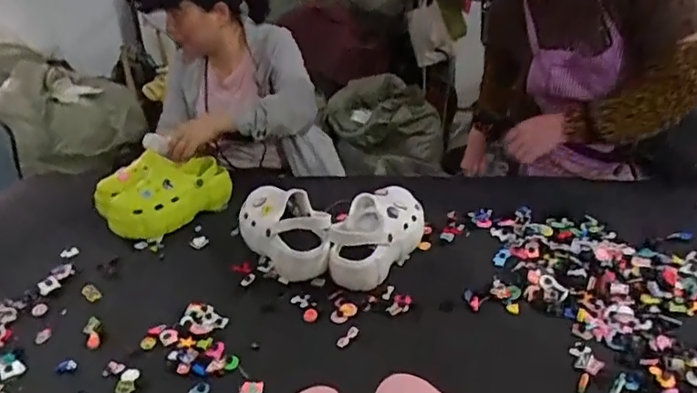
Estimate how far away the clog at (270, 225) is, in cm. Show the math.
Endpoints: (290, 189), (290, 281)
Physical size ≈ 16.8 cm
Size in the image = 281 − 189 = 92 px
Focal length ≈ 550 px
Depth = focal length × physical size ÷ size in the image = 550 × 16.8 ÷ 92 = 100.4 cm
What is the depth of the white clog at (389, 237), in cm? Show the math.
Endpoints: (376, 190), (376, 287)
Physical size ≈ 17.6 cm
Size in the image = 287 − 190 = 97 px
Depth = focal length × physical size ÷ size in the image = 550 × 17.6 ÷ 97 = 99.8 cm
